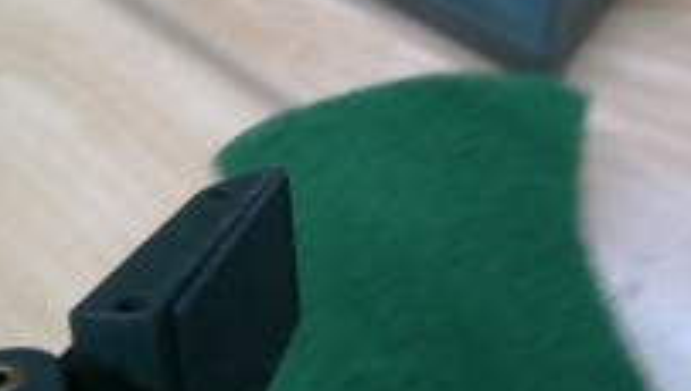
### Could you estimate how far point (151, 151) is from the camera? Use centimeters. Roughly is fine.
About 20 centimeters.

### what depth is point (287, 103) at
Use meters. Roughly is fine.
About 0.20 meters.

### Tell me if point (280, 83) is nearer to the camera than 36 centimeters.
Yes.

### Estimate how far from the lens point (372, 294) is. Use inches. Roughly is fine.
About 5 inches.

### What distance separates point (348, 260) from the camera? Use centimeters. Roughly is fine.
About 13 centimeters.

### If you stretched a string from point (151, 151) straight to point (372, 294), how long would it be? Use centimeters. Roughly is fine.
About 10 centimeters.

